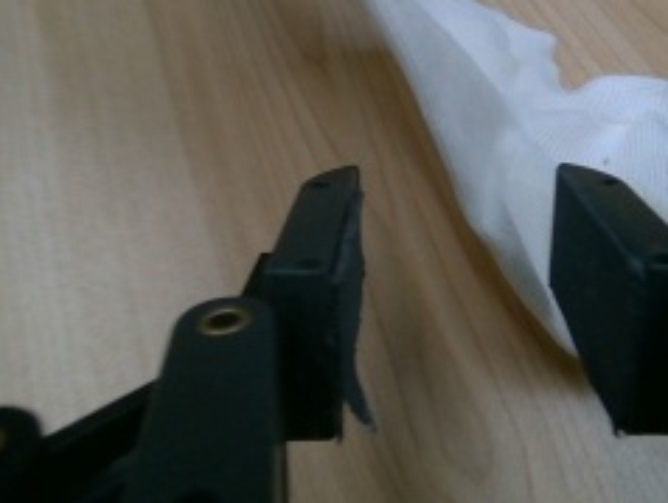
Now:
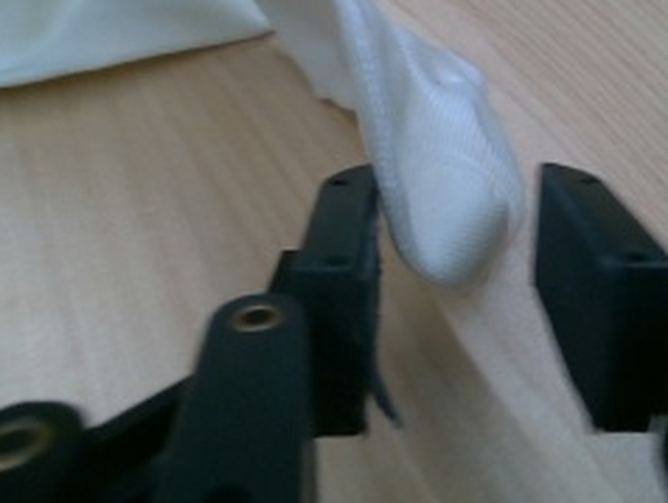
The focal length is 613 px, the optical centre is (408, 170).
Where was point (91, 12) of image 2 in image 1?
out of view
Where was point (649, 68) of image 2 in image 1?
out of view
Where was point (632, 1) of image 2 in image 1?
out of view
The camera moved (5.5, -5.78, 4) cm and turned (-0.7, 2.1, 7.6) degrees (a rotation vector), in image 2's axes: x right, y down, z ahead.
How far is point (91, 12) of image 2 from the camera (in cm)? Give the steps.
In image 1: out of view, so can't triangulate
Depth ≈ 16.2 cm
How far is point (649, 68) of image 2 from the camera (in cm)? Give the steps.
In image 1: out of view, so can't triangulate
Depth ≈ 17.5 cm
